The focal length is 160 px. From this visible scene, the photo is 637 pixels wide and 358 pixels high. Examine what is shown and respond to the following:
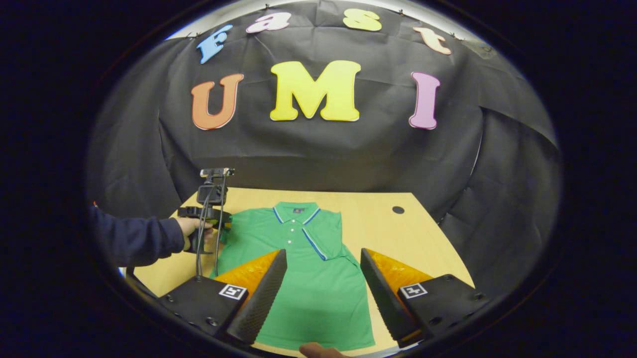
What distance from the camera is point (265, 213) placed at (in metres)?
0.563

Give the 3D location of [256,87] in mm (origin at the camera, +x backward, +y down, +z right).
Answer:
(-524, -461, -271)

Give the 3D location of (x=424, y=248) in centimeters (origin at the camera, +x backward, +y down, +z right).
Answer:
(-39.8, 23.9, 33.8)

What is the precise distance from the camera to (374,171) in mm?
679

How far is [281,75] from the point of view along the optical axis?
0.503 meters

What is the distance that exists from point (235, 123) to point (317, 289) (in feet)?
2.408

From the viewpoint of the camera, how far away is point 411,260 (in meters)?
0.361

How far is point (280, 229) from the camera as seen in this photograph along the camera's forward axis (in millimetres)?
486

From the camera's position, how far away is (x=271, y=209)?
1.938ft

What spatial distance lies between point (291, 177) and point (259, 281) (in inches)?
24.92

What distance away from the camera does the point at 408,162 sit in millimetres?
646

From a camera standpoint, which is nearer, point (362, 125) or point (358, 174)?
point (362, 125)

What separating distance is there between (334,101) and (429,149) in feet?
1.606

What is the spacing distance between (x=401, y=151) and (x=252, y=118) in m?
0.659

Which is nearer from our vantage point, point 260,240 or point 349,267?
point 349,267

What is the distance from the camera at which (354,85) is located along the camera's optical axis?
513mm

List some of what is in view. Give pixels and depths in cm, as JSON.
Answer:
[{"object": "shirt", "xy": [308, 293], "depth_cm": 27.7}]

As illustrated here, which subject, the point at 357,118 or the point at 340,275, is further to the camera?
the point at 357,118
